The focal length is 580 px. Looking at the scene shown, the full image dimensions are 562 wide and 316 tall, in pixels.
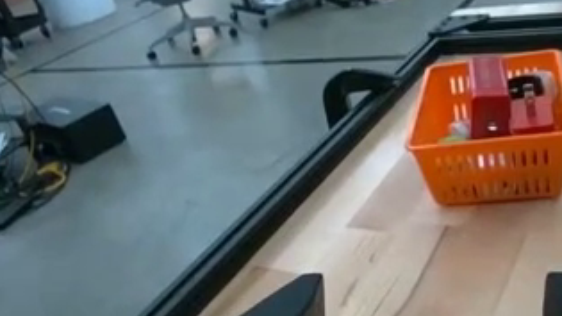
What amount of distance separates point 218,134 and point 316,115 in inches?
19.36

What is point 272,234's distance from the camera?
44.4 cm

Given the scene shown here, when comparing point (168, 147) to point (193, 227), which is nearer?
point (193, 227)

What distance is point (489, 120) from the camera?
386mm

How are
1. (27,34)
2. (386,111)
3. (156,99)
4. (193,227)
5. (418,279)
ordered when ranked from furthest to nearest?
(27,34) > (156,99) > (193,227) > (386,111) > (418,279)

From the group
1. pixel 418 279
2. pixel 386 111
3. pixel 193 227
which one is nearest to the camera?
pixel 418 279

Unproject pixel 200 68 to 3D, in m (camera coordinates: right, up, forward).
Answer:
(-0.500, 0.576, 3.969)

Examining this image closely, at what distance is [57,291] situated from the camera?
2.11 meters

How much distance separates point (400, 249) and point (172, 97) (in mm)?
3367

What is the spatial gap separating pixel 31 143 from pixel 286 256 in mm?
3115

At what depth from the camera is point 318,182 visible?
0.49m

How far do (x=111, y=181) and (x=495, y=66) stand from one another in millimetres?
2581

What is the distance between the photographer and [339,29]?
12.681 ft

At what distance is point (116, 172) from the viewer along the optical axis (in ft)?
9.46

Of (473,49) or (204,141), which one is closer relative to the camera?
(473,49)

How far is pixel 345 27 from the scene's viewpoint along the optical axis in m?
3.88

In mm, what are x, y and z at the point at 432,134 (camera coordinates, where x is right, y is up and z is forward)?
(121, 19, 450)

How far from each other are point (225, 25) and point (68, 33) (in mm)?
1840

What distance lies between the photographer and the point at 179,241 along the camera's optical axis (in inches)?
84.68

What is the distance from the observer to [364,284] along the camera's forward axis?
1.183 feet

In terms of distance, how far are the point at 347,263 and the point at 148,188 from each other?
2.33 m

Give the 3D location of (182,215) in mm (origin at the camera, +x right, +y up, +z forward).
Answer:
(-365, -223, 2319)

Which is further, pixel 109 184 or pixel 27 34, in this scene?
pixel 27 34
